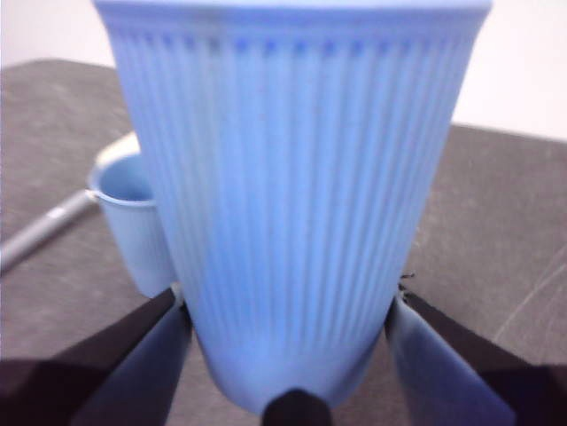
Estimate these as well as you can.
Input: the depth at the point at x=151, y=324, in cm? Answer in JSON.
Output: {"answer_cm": 9.5}
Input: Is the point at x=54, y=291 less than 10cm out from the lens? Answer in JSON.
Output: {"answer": false}
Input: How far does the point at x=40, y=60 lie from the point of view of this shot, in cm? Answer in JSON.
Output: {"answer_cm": 93.1}
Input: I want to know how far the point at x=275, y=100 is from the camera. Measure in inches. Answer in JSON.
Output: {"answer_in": 2.3}
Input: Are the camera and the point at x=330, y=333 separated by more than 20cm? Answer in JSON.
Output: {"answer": false}
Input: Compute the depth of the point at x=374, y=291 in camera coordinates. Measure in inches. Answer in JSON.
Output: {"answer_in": 3.6}
